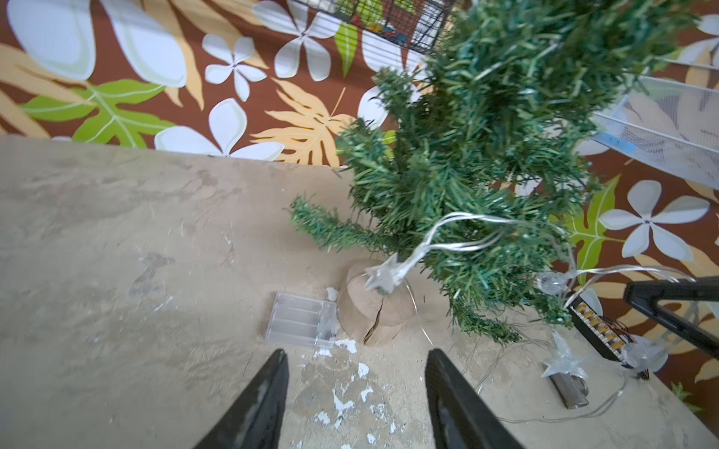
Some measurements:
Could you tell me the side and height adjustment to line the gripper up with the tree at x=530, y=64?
Right: 9.4 centimetres, up: 9.8 centimetres.
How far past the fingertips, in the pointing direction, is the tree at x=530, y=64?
9.7 centimetres.
